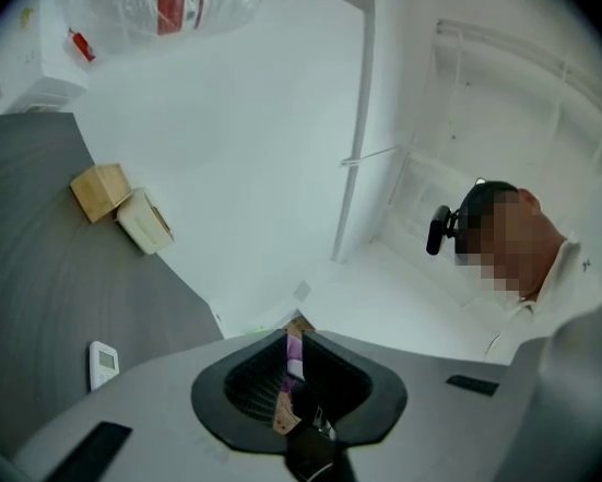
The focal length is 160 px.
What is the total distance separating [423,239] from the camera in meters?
1.966

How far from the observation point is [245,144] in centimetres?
63.8

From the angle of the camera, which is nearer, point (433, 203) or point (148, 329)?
point (148, 329)

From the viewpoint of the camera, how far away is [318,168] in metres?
1.016

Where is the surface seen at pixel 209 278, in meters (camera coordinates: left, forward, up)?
(0.552, 0.893, -0.221)

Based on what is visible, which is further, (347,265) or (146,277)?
(347,265)

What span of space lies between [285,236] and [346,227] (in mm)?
736

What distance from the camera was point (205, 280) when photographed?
2.898ft

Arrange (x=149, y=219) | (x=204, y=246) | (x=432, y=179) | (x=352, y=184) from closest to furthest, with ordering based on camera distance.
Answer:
1. (x=149, y=219)
2. (x=204, y=246)
3. (x=352, y=184)
4. (x=432, y=179)

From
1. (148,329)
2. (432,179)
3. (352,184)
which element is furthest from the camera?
(432,179)

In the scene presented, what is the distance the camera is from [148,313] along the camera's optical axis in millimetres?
321

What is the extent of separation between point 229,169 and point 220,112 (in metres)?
0.240

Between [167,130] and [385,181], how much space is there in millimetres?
1881

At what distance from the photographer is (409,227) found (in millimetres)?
2078

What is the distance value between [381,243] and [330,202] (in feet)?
5.376

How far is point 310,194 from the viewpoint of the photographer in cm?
109.9

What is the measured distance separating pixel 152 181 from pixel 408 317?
252.1 centimetres

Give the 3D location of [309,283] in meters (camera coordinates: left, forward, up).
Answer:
(-0.104, 1.872, -0.496)

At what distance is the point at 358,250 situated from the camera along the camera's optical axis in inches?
93.39

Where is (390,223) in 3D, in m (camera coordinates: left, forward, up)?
(-1.320, 2.275, 0.267)

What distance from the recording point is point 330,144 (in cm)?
95.9

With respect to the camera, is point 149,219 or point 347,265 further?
point 347,265

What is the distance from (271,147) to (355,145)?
696mm
